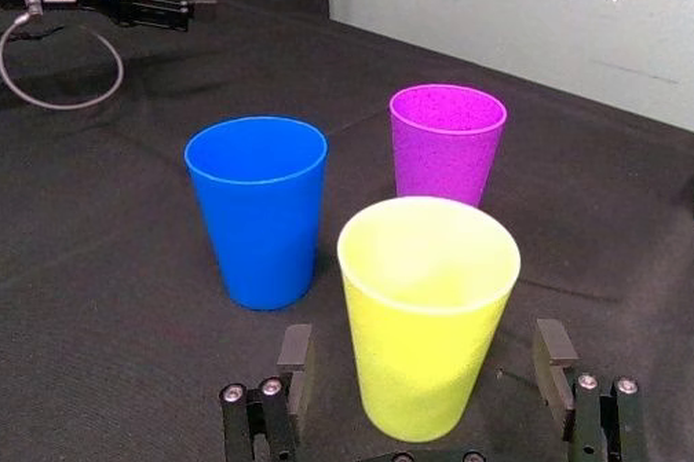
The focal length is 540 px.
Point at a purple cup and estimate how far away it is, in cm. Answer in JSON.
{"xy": [441, 167], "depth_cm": 28.3}
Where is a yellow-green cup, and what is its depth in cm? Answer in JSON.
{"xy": [428, 263], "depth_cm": 22.8}
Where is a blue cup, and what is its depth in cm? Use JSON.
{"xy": [254, 167], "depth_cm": 28.3}
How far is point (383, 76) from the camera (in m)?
0.56
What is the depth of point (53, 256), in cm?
29.8
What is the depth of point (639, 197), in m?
0.38
